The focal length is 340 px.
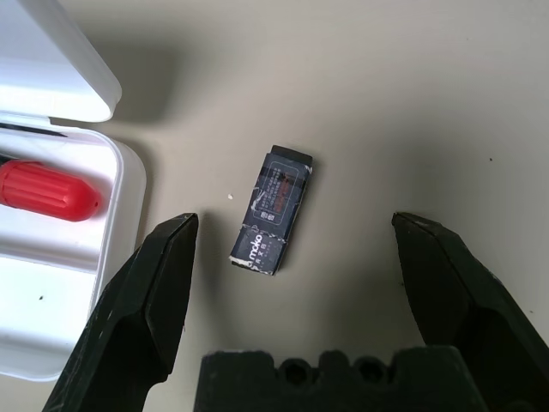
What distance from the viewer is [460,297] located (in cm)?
8.0

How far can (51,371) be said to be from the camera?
0.118 meters

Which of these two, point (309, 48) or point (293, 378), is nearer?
point (293, 378)

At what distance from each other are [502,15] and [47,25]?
147 millimetres

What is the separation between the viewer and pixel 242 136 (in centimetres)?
13.0

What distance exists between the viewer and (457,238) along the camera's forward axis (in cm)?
9.5

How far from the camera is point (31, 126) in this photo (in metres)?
0.125

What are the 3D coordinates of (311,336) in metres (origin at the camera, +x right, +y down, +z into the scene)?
(0.015, 0.046, 0.118)

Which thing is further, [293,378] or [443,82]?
[443,82]

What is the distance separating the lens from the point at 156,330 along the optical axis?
8.0 centimetres

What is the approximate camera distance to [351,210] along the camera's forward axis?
0.395 feet

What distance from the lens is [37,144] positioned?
0.130 metres

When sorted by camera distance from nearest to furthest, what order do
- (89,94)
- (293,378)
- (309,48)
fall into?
(293,378)
(89,94)
(309,48)

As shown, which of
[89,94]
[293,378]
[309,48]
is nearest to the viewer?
[293,378]

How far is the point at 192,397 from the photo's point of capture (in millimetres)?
119

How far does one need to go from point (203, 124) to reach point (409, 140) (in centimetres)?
7.7

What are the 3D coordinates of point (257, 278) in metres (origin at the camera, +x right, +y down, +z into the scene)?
(-0.004, 0.027, 0.123)

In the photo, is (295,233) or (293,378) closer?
(293,378)

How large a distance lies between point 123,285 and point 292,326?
0.062 metres

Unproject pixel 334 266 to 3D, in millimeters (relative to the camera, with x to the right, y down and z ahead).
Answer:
(23, 22, 120)

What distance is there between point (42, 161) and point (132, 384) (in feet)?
0.319

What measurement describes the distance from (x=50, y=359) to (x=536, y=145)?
188 millimetres
